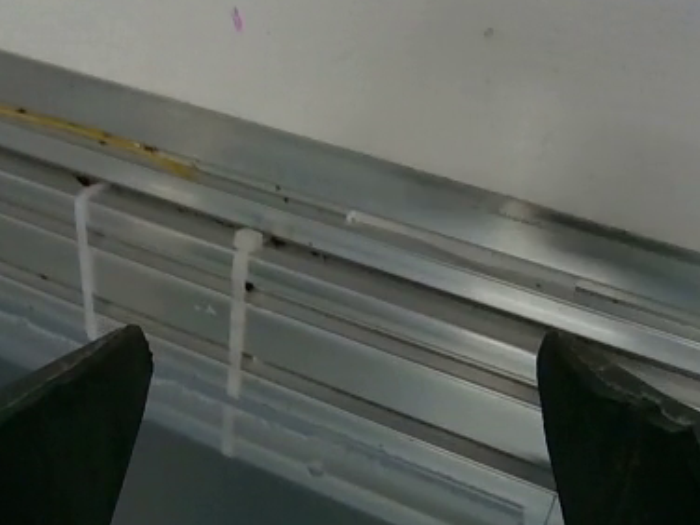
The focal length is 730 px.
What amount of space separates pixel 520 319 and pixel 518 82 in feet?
0.241

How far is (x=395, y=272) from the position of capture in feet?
0.745

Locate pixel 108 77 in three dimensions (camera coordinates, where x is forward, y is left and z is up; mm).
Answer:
(238, 78, 60)

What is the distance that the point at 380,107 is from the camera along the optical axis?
0.203 m

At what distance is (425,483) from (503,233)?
0.100 m

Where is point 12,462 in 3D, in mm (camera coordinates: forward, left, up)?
(97, 44, -26)

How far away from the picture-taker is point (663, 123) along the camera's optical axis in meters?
0.174

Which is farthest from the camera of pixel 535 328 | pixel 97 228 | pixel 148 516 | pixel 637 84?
pixel 148 516

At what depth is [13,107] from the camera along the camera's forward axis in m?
0.272

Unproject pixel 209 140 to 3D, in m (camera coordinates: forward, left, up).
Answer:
(0.238, 0.045, 0.039)

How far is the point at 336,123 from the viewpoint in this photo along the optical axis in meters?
0.211

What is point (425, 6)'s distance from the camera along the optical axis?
0.187 meters

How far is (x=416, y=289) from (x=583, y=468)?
0.115 m

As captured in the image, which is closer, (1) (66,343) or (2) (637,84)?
(2) (637,84)

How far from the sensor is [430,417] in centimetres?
24.3

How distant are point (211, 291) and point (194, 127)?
0.196 ft

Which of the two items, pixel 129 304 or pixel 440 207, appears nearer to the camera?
pixel 440 207

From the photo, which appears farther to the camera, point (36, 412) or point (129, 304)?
point (129, 304)

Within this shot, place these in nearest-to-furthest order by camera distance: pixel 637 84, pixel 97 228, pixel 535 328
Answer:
pixel 637 84, pixel 535 328, pixel 97 228

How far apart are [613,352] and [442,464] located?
72 millimetres

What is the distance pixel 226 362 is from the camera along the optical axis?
0.272 meters

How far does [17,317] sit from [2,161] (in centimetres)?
6.8

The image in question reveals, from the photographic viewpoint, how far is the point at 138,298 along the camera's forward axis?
278mm
